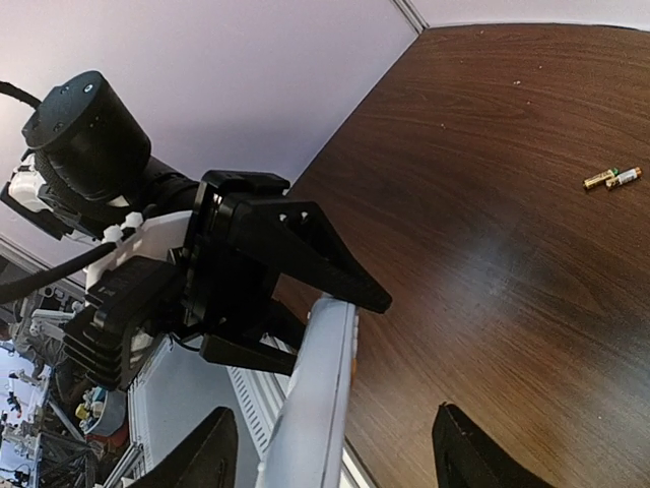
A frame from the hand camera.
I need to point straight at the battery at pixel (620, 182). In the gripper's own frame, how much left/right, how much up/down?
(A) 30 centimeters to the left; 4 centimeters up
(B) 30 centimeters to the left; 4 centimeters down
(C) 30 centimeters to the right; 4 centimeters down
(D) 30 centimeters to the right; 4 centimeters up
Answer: (D) 30 centimeters to the right; 4 centimeters up
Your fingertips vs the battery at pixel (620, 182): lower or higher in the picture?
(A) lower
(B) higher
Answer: (A) lower
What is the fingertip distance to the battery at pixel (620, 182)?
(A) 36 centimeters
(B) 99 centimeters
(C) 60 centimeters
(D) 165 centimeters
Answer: (A) 36 centimeters
